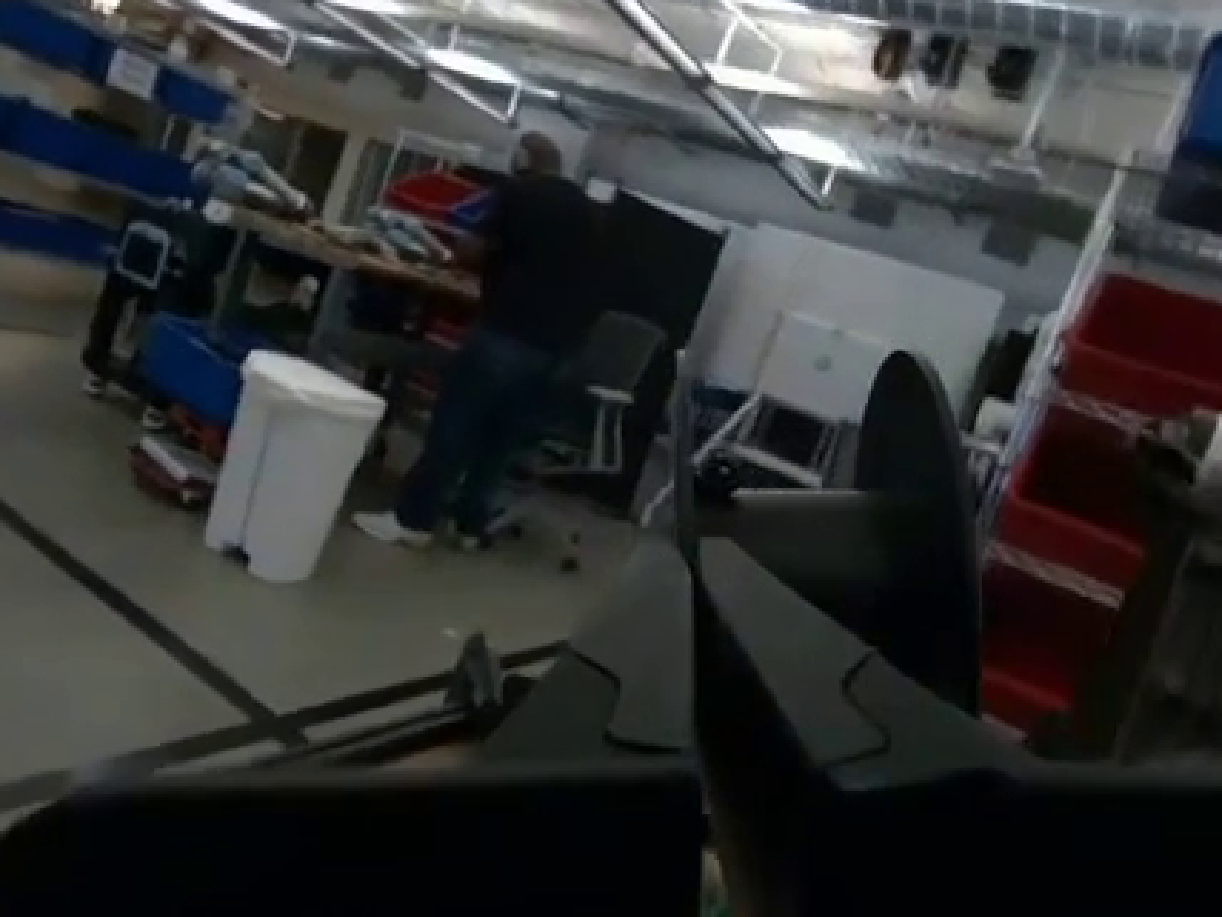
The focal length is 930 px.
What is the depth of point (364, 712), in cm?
219.0
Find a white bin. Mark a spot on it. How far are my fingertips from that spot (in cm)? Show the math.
Where the fingertips would meet: at (708, 584), depth ~ 11.0 cm
White bin: at (309, 415), depth ~ 259.7 cm
Forward = object depth - fingertip depth = 259.7 - 11.0 = 248.7 cm
Right of the fingertips ~ -88.8 cm
Down from the fingertips ~ -3.8 cm
Straight-line distance = sqrt(forward**2 + right**2 + down**2) = sqrt(248.7**2 + (-88.8)**2 + (-3.8)**2) = 264.1 cm
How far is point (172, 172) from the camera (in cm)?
448.4
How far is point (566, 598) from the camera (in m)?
3.489
